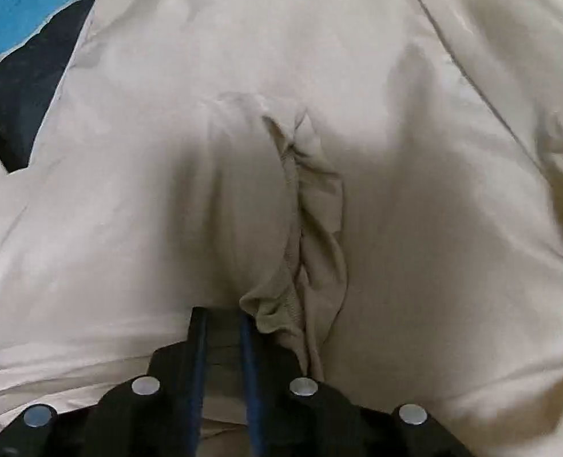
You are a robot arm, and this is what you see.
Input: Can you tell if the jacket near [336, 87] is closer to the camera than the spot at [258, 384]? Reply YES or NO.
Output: NO.
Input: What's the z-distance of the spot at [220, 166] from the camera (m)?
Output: 0.122 meters.
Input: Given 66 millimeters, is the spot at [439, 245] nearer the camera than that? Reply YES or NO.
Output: NO.
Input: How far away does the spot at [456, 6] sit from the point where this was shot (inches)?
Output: It's 5.0 inches away.
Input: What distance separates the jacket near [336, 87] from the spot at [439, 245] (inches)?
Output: ~2.8 inches
